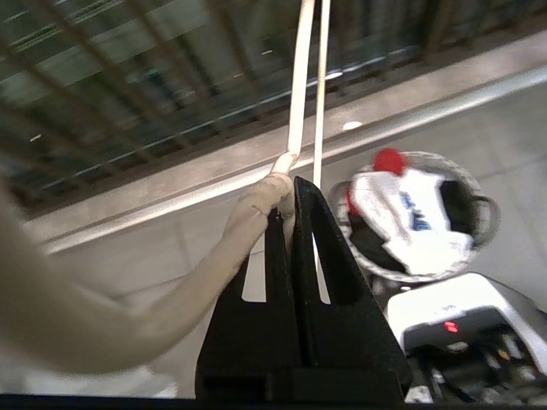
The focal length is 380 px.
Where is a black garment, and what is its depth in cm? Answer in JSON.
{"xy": [367, 241], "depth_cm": 102.4}
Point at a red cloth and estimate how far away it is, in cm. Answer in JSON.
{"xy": [388, 160], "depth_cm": 101.7}
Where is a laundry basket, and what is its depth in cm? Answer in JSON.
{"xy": [424, 161], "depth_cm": 102.6}
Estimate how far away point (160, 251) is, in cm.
141.6
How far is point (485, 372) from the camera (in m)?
1.002
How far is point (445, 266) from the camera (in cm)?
94.7
